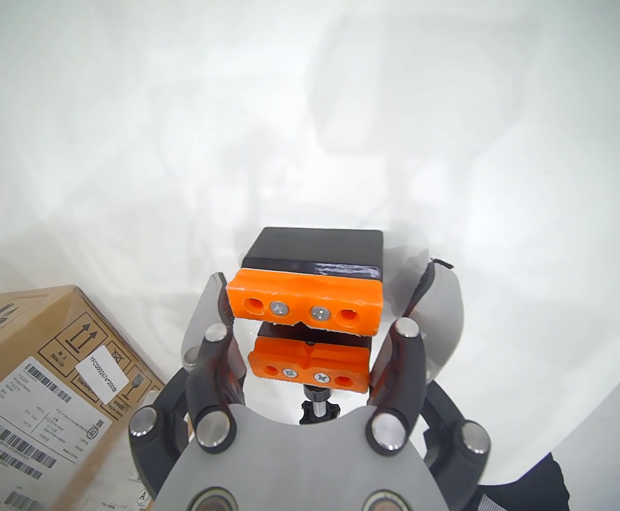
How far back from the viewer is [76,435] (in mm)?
192

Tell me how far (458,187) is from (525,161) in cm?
2.5

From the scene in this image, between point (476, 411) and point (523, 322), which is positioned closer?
point (523, 322)

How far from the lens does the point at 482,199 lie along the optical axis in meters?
0.096

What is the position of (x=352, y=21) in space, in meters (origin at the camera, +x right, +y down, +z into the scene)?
(0.016, -0.081, 0.073)

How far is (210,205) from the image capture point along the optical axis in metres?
0.127

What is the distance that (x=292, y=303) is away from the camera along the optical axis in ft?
0.274

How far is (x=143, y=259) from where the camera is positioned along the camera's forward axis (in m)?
0.164

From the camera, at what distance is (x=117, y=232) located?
15.4 centimetres

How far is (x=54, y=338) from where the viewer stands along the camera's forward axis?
0.184m

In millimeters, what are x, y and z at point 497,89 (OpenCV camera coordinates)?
(66, -60, 75)

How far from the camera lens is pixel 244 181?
0.115 meters

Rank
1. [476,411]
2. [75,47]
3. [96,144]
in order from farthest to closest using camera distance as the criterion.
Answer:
[476,411]
[96,144]
[75,47]

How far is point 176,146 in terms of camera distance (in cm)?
11.2

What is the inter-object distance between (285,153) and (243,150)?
0.066 ft

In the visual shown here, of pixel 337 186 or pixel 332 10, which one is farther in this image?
pixel 337 186

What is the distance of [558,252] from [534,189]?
3.6cm

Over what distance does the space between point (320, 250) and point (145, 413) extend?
82 mm

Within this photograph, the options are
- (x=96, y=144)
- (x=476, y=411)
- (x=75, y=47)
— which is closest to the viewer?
(x=75, y=47)

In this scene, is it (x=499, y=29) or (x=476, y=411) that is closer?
(x=499, y=29)

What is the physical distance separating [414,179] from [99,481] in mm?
352

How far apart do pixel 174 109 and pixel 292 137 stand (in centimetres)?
5.6

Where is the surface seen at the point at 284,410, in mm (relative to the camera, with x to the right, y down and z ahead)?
(-23, 157, 249)
